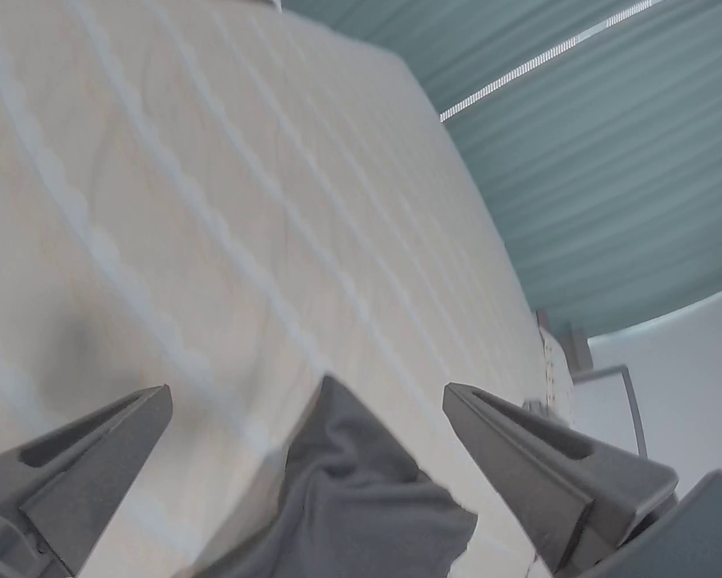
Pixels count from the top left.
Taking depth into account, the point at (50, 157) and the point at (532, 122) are 170.7cm apart.
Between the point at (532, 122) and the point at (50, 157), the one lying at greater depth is the point at (532, 122).
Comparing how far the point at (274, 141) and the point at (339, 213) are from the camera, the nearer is the point at (274, 141).
